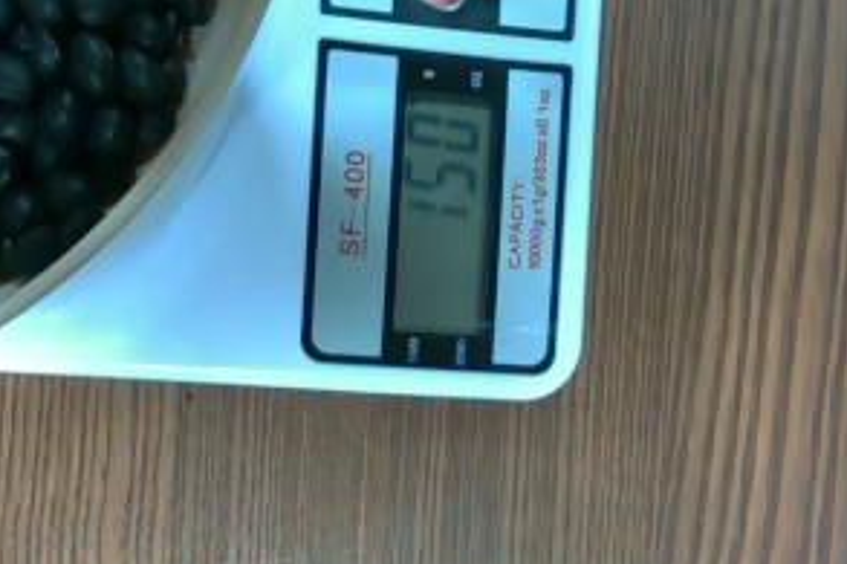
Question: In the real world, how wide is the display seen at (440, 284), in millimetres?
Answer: 19 mm or so.

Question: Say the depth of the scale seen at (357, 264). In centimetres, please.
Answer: It's roughly 19.9 cm from the lens.

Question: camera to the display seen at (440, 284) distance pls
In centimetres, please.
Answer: Maybe 20.2 cm.

